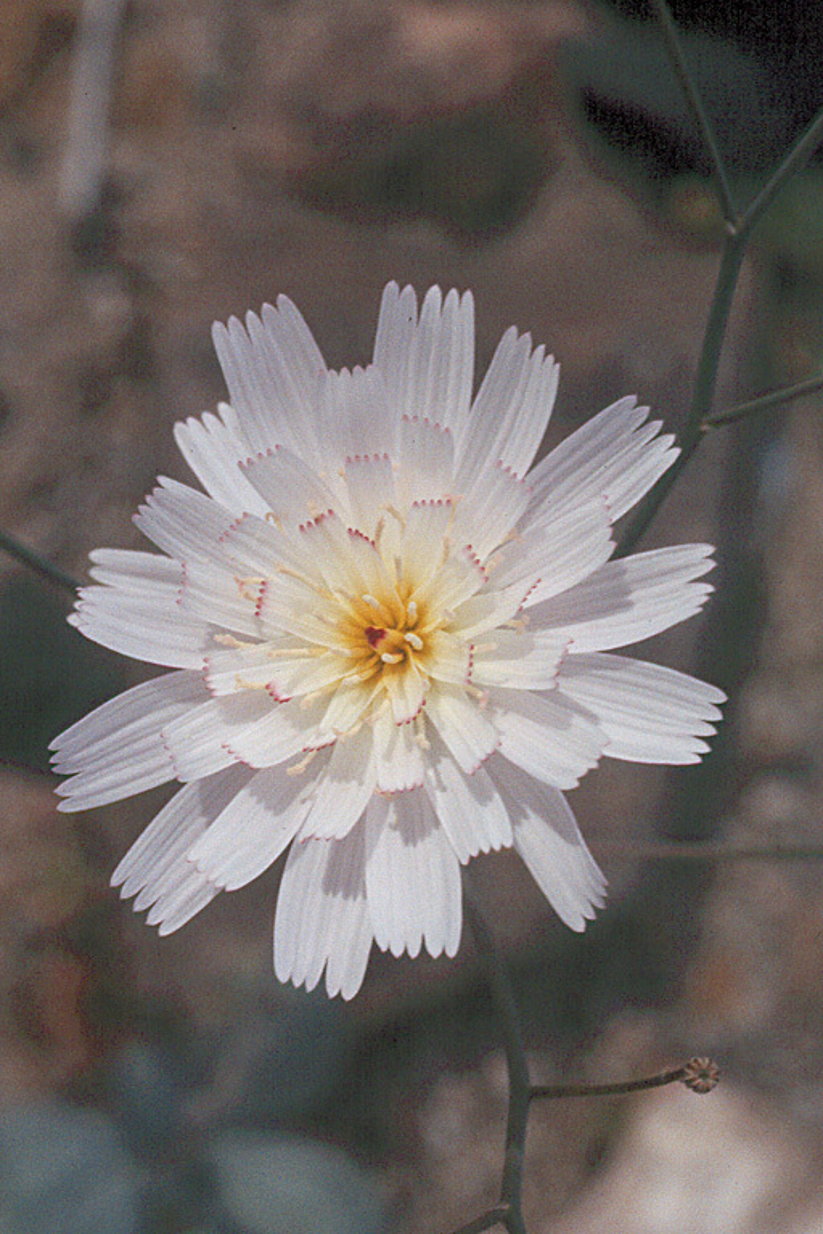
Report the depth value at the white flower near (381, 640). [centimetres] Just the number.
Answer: 9.9
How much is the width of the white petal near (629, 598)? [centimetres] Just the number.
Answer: 0.5
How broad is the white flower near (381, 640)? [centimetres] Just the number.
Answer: 4.1
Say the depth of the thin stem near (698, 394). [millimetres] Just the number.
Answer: 98
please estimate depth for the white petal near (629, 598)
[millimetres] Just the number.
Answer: 93
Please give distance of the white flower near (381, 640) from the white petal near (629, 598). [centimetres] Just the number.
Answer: 1.6
